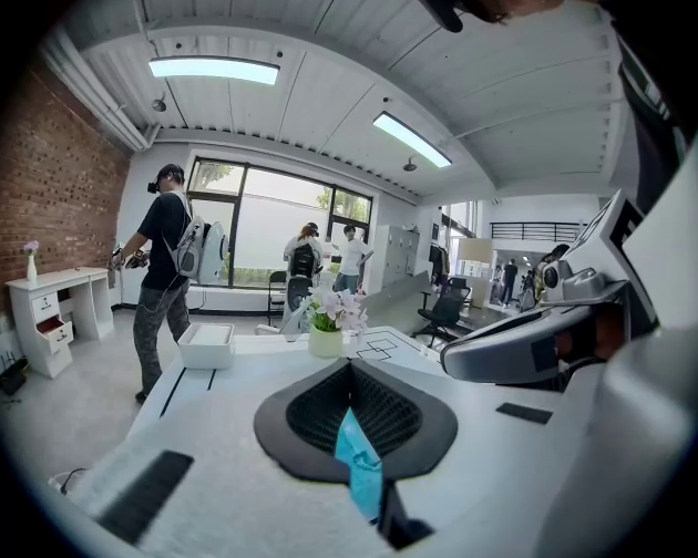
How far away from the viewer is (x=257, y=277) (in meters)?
2.76

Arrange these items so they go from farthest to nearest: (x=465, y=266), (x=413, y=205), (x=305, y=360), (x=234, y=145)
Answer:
(x=465, y=266) → (x=413, y=205) → (x=234, y=145) → (x=305, y=360)

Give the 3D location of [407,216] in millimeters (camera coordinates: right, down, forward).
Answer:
(1429, -1534, 3834)

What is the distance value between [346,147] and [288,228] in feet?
5.62

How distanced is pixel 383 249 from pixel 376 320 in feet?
4.44

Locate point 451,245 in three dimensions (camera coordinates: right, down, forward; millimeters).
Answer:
(3344, -1091, 4912)

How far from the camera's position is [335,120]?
1.66m

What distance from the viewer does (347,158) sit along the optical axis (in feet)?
8.54

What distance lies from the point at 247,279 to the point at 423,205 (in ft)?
13.74

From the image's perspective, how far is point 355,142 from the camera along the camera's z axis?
2.11 m

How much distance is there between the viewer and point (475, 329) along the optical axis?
242.9 cm

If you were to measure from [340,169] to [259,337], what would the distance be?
310.4cm

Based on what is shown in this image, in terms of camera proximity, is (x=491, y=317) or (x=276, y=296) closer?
(x=276, y=296)

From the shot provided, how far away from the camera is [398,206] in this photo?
143.82 inches

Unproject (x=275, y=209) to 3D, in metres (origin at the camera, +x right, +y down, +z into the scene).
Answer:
(-1.320, -1.241, 2.721)

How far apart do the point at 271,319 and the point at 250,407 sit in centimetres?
264.1

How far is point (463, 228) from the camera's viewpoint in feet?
16.93

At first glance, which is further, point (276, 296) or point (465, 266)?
point (465, 266)

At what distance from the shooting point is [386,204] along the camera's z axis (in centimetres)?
348.6

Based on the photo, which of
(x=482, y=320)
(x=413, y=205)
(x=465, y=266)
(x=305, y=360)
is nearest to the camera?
(x=305, y=360)

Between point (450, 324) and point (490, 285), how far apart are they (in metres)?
2.89

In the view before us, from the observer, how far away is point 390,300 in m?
3.03

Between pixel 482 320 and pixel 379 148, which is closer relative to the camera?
pixel 379 148
